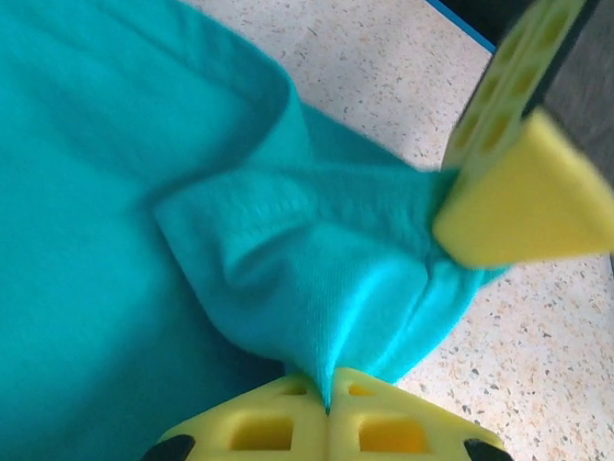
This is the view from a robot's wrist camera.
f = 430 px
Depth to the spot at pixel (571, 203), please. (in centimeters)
8.0cm
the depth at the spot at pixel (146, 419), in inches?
4.1in
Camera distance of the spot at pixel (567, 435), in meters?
0.170m
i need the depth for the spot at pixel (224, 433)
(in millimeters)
66mm
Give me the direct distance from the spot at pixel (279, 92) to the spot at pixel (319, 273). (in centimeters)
12.4cm
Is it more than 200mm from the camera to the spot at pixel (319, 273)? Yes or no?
no
